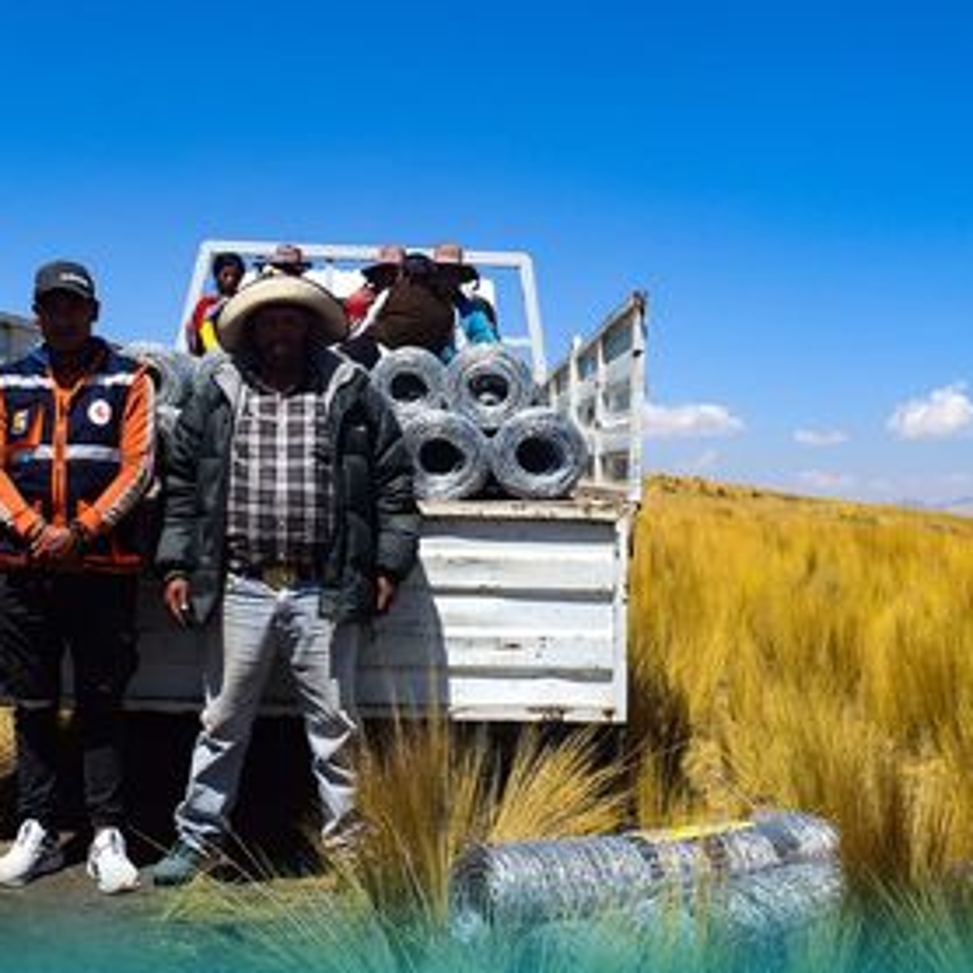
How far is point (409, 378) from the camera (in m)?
6.330
